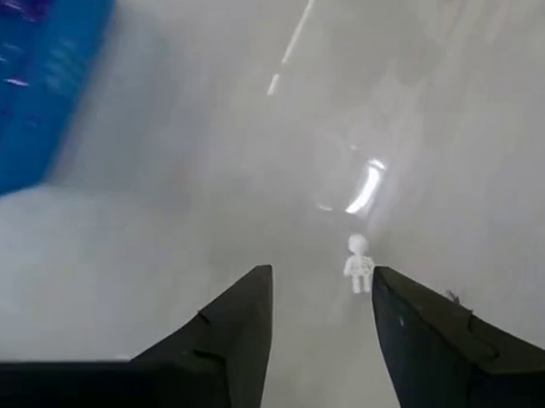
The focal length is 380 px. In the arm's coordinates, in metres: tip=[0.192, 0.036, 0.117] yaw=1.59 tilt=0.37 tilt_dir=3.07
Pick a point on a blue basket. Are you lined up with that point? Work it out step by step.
Blue basket: at (0, 59)
Spot straight below the gripper: (299, 251)
Gap right in the picture ≈ -0.179 m
Gap up in the picture ≈ 0.116 m
Picture right, in the arm's axes = (cos(yaw), sin(yaw)) = (cos(1.59), sin(1.59)) = (-0.019, 1.000)
Picture up, in the arm's axes = (-sin(yaw), cos(yaw)) = (-1.000, -0.019)
Move = gap right · picture right + gap up · picture up = -0.179 · (-0.019, 1.000) + 0.116 · (-1.000, -0.019) = (-0.113, -0.181) m
New position = tip + move = (0.192, 0.036) + (-0.113, -0.181) = (0.079, -0.145) m
Length of the move = √((-0.113)² + (-0.181)²) = 0.213 m
Lined up (within 0.02 m)? 0.213 ≥ 0.02, so no
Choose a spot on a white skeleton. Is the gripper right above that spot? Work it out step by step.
White skeleton: at (360, 264)
Spot straight below the gripper: (299, 251)
Gap right in the picture ≈ 0.037 m
Gap up in the picture ≈ -0.009 m
Picture right, in the arm's axes = (cos(yaw), sin(yaw)) = (cos(1.59), sin(1.59)) = (-0.019, 1.000)
Picture up, in the arm's axes = (-sin(yaw), cos(yaw)) = (-1.000, -0.019)
Move = gap right · picture right + gap up · picture up = 0.037 · (-0.019, 1.000) + (-0.009) · (-1.000, -0.019) = (0.008, 0.037) m
New position = tip + move = (0.192, 0.036) + (0.008, 0.037) = (0.200, 0.073) m
Length of the move = √(0.008² + 0.037²) = 0.038 m
Lined up (within 0.02 m)? 0.038 ≥ 0.02, so no
